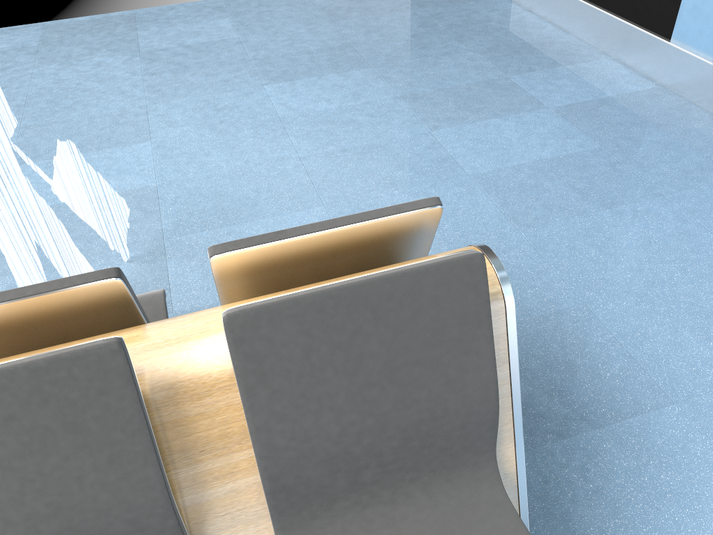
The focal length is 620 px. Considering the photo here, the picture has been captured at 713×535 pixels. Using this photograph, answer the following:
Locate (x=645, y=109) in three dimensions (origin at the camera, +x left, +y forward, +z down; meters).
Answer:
(-1.63, 3.49, -0.90)

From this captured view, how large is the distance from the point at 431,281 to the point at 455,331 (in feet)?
0.38

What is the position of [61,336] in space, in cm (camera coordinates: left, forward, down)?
(60, 127, 14)

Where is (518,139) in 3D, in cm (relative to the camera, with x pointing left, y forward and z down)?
(-86, 328, -68)

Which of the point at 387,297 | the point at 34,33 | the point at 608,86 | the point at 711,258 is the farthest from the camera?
the point at 34,33

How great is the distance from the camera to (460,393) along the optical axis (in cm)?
121

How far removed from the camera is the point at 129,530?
1111 mm

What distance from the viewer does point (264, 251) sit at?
3.99 ft

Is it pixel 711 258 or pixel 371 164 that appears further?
pixel 371 164

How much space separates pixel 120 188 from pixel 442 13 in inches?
121

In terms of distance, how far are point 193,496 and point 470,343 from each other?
61 centimetres

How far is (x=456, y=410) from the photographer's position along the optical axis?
122cm

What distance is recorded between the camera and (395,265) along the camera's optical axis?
131 centimetres

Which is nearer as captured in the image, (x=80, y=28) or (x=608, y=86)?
(x=608, y=86)

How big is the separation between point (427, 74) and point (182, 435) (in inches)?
131

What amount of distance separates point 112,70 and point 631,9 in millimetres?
3652

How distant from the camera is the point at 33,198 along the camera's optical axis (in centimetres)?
203

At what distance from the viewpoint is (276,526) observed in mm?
1230

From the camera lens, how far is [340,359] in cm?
112

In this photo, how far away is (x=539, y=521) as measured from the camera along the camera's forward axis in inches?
65.6

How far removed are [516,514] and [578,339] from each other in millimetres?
1023

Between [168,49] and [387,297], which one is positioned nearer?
[387,297]

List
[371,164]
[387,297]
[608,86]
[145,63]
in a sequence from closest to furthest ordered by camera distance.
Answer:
1. [387,297]
2. [371,164]
3. [608,86]
4. [145,63]
